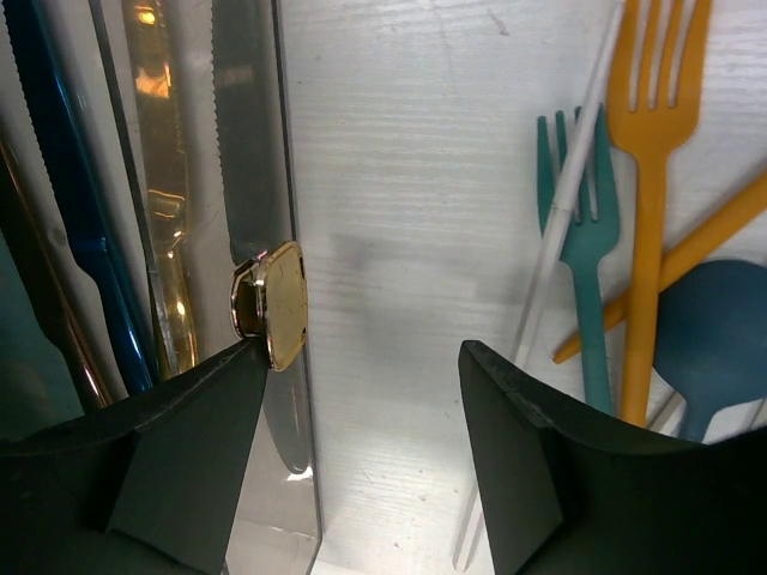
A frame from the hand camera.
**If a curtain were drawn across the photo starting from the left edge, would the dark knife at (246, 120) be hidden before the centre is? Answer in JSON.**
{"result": "yes"}

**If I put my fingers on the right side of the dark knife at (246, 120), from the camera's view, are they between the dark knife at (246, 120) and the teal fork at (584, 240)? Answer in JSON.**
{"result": "yes"}

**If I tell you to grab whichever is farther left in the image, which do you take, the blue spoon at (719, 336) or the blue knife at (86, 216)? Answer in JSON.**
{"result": "the blue knife"}

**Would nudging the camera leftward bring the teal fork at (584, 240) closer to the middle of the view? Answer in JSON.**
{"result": "no"}

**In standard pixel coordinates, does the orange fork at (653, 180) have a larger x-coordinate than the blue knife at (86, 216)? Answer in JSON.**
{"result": "yes"}

